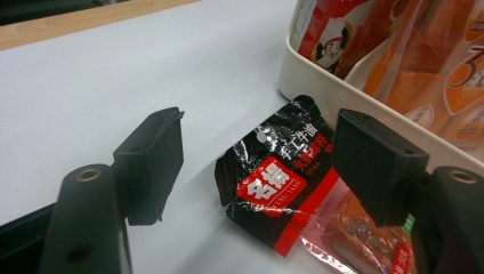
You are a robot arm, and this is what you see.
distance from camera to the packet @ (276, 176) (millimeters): 166
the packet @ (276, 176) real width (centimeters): 6
